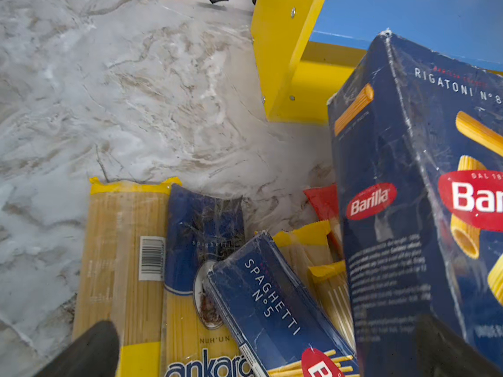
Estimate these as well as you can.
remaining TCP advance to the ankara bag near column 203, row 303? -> About 12.7 cm.
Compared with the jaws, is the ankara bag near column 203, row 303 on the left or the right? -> Left.
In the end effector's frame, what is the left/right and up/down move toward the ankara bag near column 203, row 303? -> Left: 5.6 cm; down: 13.1 cm.
